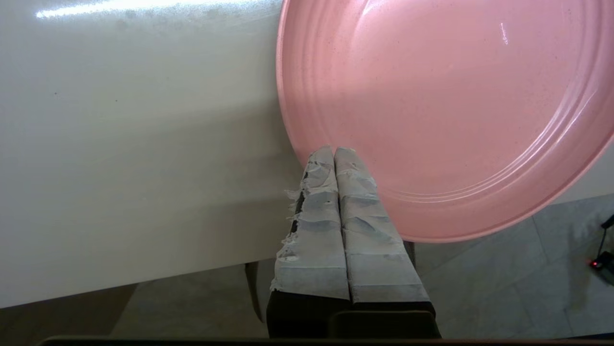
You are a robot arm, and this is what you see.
Between the surface at (402,190) and the surface at (363,50), the greater distance from the camera belongs to the surface at (402,190).
The range from the camera to the dish located at (455,105) is 189mm.
The camera's distance to the surface at (65,168) comes out to 174mm.
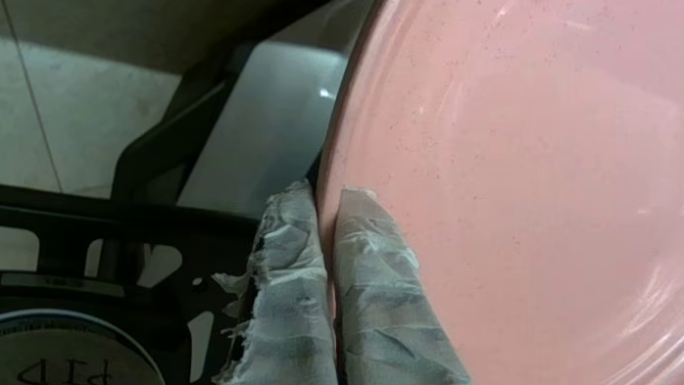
Between the surface at (478,185) and the surface at (120,311), the greater distance from the camera belongs to the surface at (120,311).
The range from the camera to the dish located at (608,181) is 207mm.
The camera's distance to the surface at (308,57) comes out to 474mm.
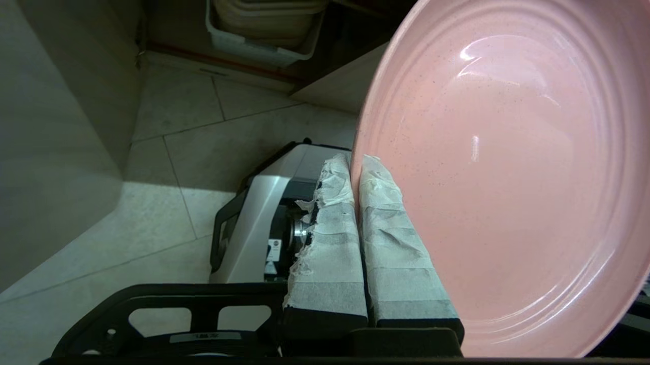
Between the surface at (330,70) and the pink dish located at (503,168), the greater distance from the camera belongs to the surface at (330,70).
The range from the camera to the surface at (254,229) is 820mm.
The camera's distance to the white bin located at (264,30) comes out to 711mm.
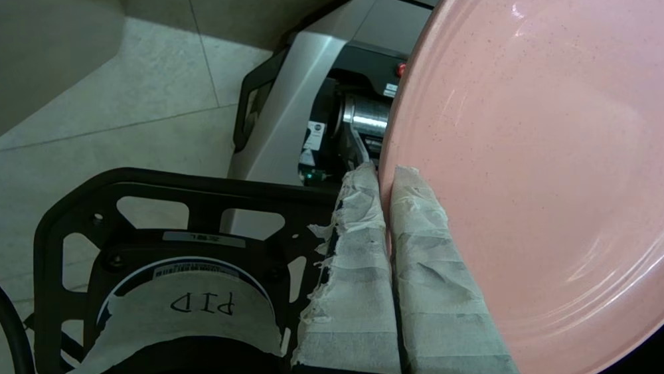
Between the surface at (234,93) and the pink dish located at (585,161), the greater distance from the camera belongs to the surface at (234,93).
The range from the camera to the surface at (604,3) is 166mm.
The camera's distance to the surface at (493,198) comes out to 183mm.
